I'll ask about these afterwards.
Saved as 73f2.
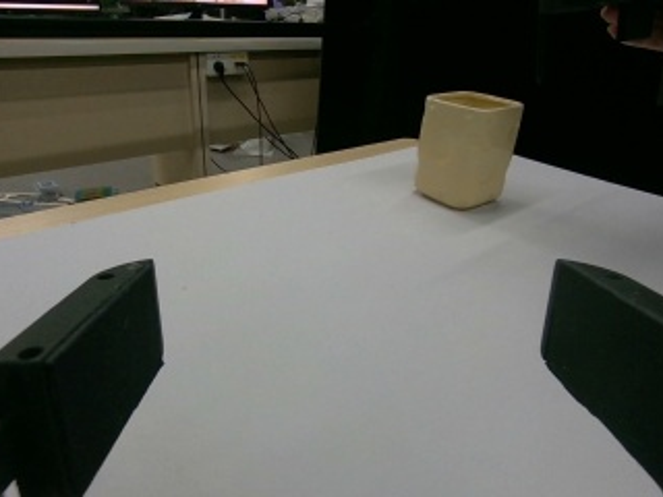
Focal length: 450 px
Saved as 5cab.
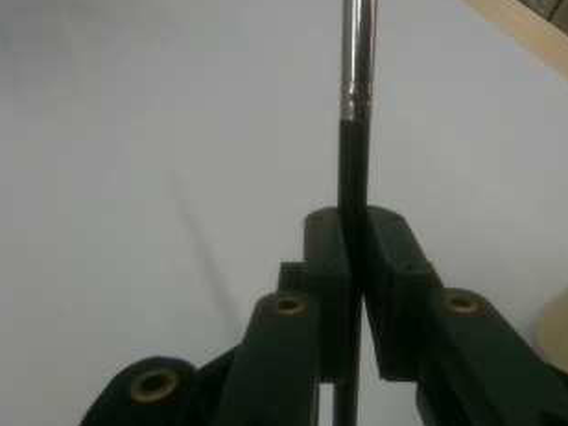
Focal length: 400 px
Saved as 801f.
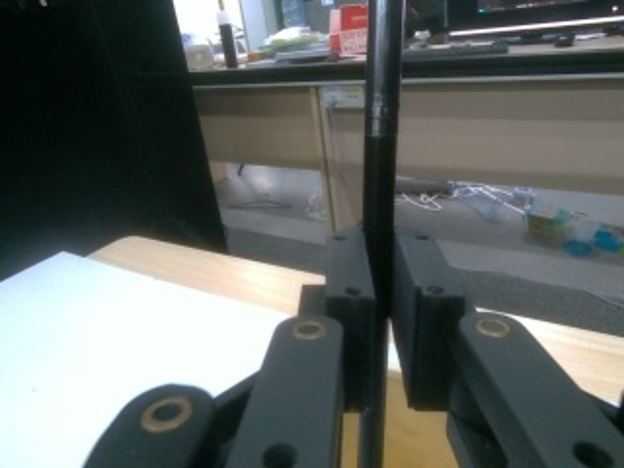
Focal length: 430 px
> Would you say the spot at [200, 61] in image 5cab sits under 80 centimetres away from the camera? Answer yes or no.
Yes.
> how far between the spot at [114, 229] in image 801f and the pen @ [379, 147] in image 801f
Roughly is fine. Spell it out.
One hundred thirty-five centimetres.
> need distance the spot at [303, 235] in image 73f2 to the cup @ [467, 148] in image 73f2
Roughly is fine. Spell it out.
Nineteen centimetres.
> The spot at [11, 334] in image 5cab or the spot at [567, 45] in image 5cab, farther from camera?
The spot at [567, 45] in image 5cab.
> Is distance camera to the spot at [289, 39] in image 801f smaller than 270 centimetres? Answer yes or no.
Yes.
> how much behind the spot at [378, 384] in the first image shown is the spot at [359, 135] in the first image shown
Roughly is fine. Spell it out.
Ninety-nine centimetres.
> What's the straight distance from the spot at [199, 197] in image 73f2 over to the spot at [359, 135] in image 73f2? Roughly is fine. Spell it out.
Eighty-five centimetres.
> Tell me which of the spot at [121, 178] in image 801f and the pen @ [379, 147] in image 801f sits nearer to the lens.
The pen @ [379, 147] in image 801f.
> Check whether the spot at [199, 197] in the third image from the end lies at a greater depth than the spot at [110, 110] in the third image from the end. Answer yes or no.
No.
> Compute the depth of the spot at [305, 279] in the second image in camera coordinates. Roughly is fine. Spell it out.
Seven centimetres.
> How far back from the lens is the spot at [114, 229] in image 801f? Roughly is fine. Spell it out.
One hundred thirty centimetres.
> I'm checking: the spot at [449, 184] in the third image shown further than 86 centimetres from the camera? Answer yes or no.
Yes.
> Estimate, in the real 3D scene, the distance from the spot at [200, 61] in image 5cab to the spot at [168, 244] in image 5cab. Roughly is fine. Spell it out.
Sixteen centimetres.
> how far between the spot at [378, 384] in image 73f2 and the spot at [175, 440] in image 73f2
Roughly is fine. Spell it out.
Twelve centimetres.
